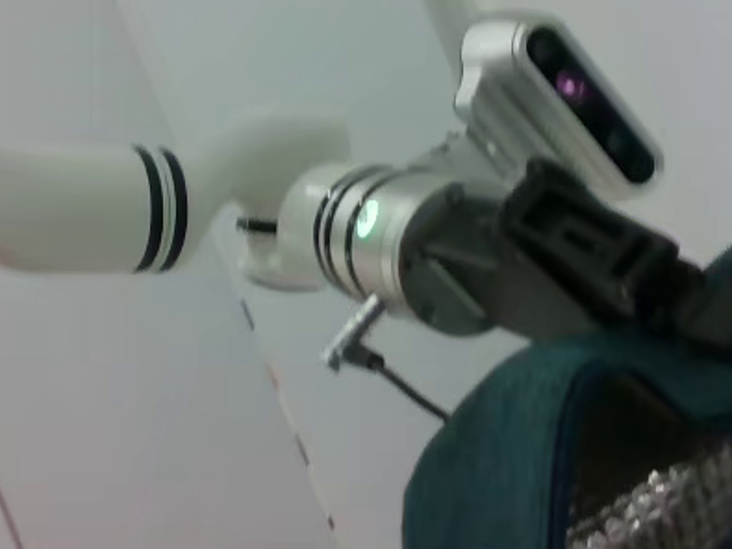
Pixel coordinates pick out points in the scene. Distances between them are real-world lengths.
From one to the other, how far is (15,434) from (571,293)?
1.26 m

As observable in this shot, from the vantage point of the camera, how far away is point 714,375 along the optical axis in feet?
0.91

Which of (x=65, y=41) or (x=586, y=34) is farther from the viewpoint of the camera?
(x=65, y=41)

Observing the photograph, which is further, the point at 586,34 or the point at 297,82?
the point at 297,82

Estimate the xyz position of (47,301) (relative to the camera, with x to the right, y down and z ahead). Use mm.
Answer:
(-411, 34, 1453)

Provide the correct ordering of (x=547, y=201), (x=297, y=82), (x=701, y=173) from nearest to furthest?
(x=547, y=201)
(x=701, y=173)
(x=297, y=82)

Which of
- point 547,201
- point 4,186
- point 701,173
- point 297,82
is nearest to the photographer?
point 547,201

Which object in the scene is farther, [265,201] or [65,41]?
[65,41]

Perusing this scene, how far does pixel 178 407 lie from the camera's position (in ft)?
4.78

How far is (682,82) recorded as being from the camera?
3.050 feet

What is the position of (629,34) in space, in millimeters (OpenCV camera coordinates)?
(231, -211, 983)

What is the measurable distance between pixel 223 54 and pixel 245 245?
3.045 feet

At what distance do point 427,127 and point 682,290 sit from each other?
1.11 meters

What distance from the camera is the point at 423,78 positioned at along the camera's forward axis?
138.8cm

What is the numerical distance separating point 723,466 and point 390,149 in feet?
3.81

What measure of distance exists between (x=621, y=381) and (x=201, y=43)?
1.22 m

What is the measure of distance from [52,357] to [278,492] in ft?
1.11

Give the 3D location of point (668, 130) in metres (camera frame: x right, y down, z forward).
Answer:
(0.266, -0.127, 0.987)

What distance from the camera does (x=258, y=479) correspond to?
1457 mm

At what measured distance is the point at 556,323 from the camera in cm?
33.4

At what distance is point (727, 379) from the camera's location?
0.27m

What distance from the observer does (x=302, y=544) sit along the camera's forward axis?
145.5cm

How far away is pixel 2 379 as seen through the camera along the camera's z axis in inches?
57.25
